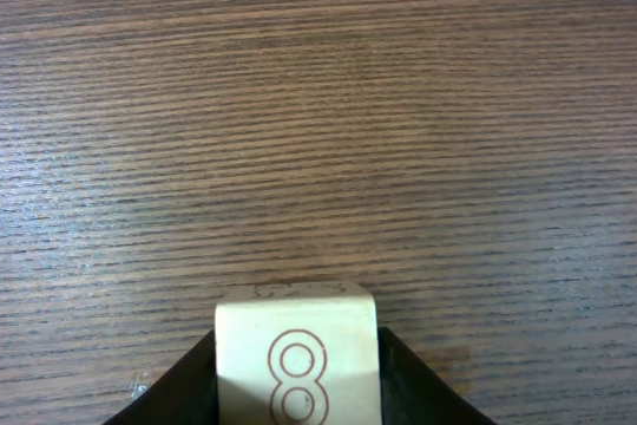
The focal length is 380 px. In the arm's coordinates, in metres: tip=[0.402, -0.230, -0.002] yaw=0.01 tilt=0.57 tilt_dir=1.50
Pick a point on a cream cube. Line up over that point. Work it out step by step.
Cream cube: at (296, 353)
Going straight down, the gripper lands at: (299, 349)
Offset right in the picture ~ -0.002 m
Offset up in the picture ~ 0.005 m
Picture right, in the arm's axes = (cos(yaw), sin(yaw)) = (cos(0.01), sin(0.01)) = (1.000, 0.010)
Picture up, in the arm's axes = (-sin(yaw), cos(yaw)) = (-0.010, 1.000)
Move = offset right * picture right + offset up * picture up = -0.002 * (1.000, 0.010) + 0.005 * (-0.010, 1.000) = (-0.002, 0.005) m
Goal = tip + move = (0.402, -0.230) + (-0.002, 0.005) = (0.400, -0.225) m
Length of the move = sqrt((-0.002)**2 + 0.005**2) = 0.005 m
Lined up before moving (within 0.02 m)? 0.005 < 0.02, so yes
